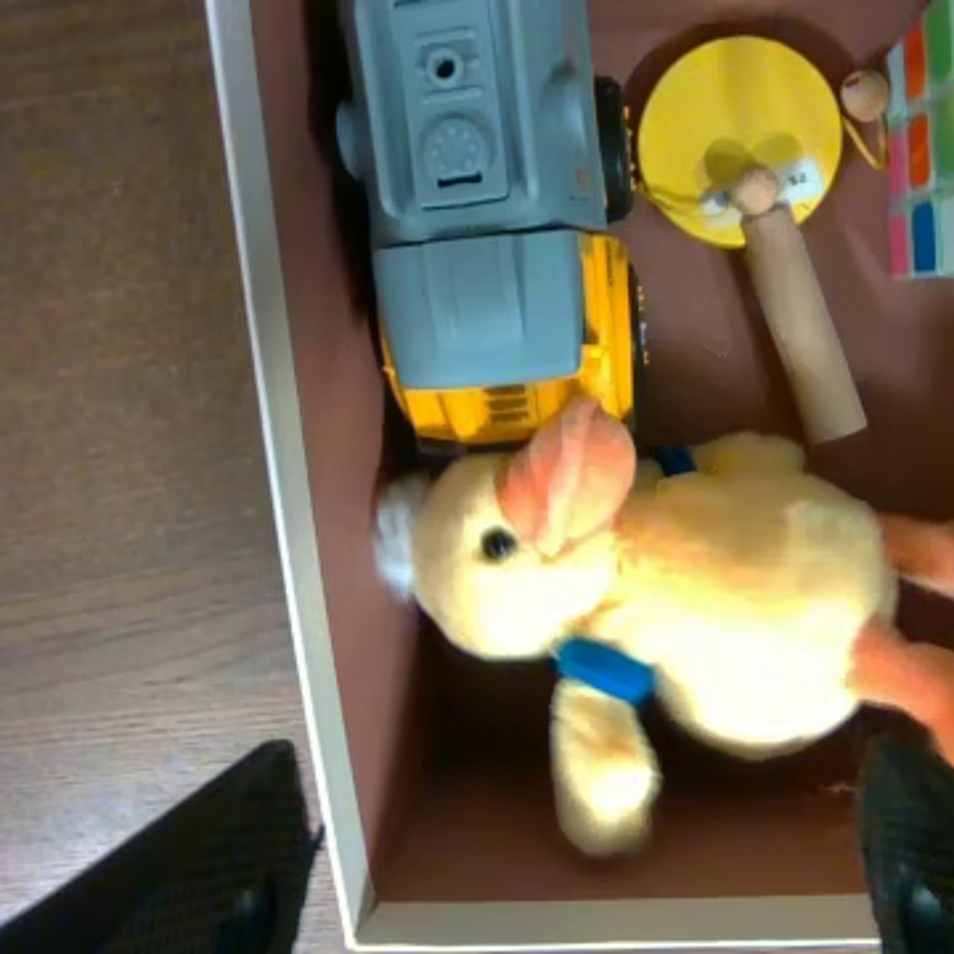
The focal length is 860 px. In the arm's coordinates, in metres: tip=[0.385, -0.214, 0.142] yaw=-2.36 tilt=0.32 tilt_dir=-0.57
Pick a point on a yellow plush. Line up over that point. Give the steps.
Yellow plush: at (724, 568)
Spot straight below the gripper: (621, 566)
Offset right in the picture ≈ 0.023 m
Offset up in the picture ≈ 0.000 m
Picture right, in the arm's axes = (cos(yaw), sin(yaw)) = (cos(-2.36), sin(-2.36)) = (-0.710, -0.704)
Picture up, in the arm's axes = (-sin(yaw), cos(yaw)) = (0.704, -0.710)
Move = offset right · picture right + offset up · picture up = 0.023 · (-0.710, -0.704) + 0.000 · (0.704, -0.710) = (-0.016, -0.016) m
Goal = tip + move = (0.385, -0.214) + (-0.016, -0.016) = (0.369, -0.230) m
Distance to move = √((-0.016)² + (-0.016)²) = 0.023 m
Lined up already (within 0.02 m)? 0.023 ≥ 0.02, so no
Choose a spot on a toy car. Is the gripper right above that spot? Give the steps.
Toy car: at (480, 120)
Spot straight below the gripper: (621, 566)
Offset right in the picture ≈ -0.027 m
Offset up in the picture ≈ 0.090 m
Picture right, in the arm's axes = (cos(yaw), sin(yaw)) = (cos(-2.36), sin(-2.36)) = (-0.710, -0.704)
Picture up, in the arm's axes = (-sin(yaw), cos(yaw)) = (0.704, -0.710)
Move = offset right · picture right + offset up · picture up = -0.027 · (-0.710, -0.704) + 0.090 · (0.704, -0.710) = (0.083, -0.045) m
Goal = tip + move = (0.385, -0.214) + (0.083, -0.045) = (0.468, -0.259) m
Distance to move = √(0.083² + (-0.045)²) = 0.094 m
Lined up (within 0.02 m)? 0.094 ≥ 0.02, so no
